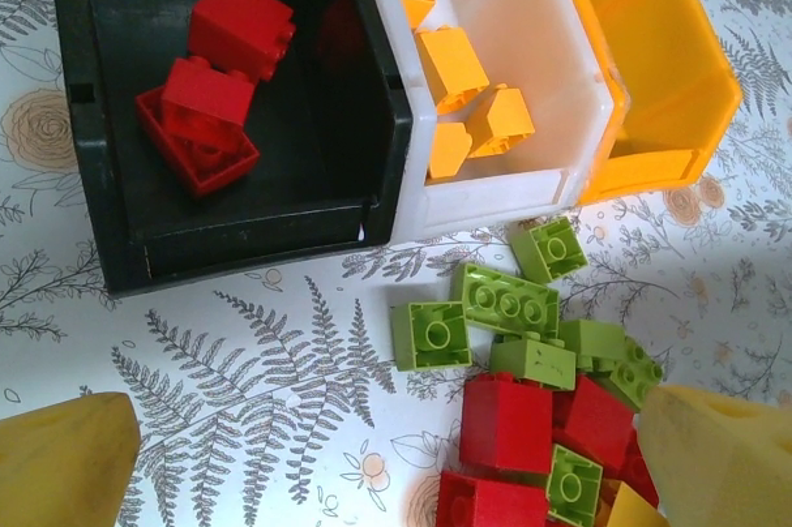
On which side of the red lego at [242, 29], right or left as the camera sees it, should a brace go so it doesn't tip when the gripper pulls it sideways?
Right.

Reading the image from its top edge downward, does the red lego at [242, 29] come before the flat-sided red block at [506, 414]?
Yes.

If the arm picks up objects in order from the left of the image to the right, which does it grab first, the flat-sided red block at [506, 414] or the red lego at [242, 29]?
The red lego.

